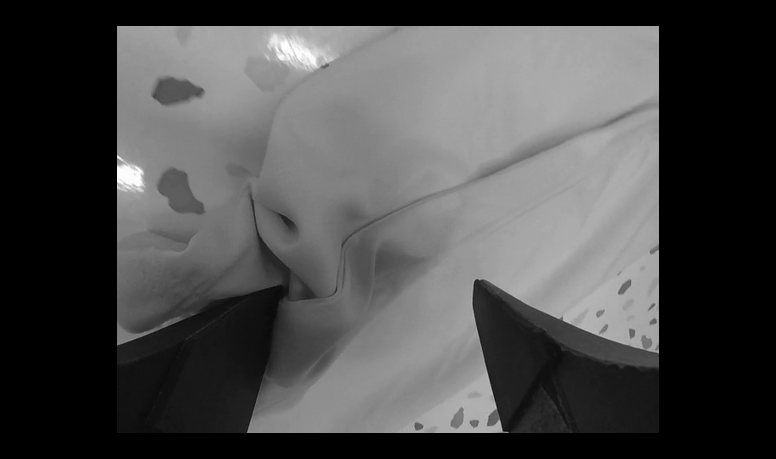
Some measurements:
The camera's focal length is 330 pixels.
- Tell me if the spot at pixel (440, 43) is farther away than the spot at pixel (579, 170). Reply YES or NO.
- NO.
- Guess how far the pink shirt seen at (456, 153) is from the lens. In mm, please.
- Looks like 161 millimeters.
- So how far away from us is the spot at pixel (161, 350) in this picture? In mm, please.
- 73 millimeters from the camera.
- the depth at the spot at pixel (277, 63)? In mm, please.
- Approximately 120 millimeters.
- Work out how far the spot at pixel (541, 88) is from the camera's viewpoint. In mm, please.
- That's 171 millimeters.
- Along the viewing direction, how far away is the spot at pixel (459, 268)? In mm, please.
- 194 millimeters, roughly.
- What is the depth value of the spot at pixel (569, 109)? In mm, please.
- About 184 millimeters.
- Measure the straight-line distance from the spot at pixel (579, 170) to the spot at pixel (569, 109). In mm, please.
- Around 38 millimeters, point to point.
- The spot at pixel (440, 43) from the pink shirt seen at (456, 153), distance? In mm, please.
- Straight line: 48 millimeters.
